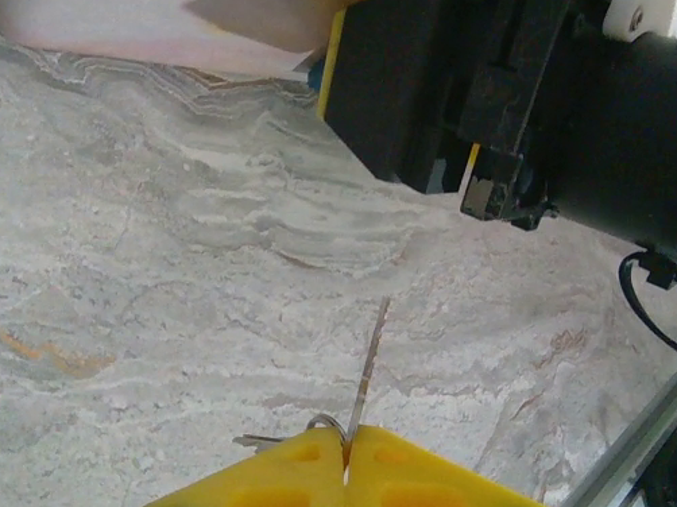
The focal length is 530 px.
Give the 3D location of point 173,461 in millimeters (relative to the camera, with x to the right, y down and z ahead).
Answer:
(-55, 69, 173)

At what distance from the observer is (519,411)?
0.30m

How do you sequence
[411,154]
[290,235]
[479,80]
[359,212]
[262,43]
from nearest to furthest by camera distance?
[479,80] → [411,154] → [262,43] → [290,235] → [359,212]

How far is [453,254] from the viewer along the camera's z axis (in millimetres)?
289

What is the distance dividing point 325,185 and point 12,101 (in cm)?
12.3

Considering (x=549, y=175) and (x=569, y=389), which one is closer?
(x=549, y=175)

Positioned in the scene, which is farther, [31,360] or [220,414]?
[220,414]

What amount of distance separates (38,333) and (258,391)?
78 millimetres

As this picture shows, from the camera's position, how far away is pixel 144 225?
182mm

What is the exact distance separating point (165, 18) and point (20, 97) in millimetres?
52

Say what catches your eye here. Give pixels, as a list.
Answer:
- thin metal key [368, 358]
- key ring [324, 422]

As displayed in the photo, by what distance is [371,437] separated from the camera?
8.4 centimetres

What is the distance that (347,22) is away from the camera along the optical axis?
0.17 metres

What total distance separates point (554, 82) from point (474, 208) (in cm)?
3.8

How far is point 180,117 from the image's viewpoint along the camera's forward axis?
198 mm

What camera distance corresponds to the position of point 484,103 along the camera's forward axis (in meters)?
0.14

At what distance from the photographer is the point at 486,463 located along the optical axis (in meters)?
0.28

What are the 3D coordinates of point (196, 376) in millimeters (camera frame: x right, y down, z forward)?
(-50, 43, 184)
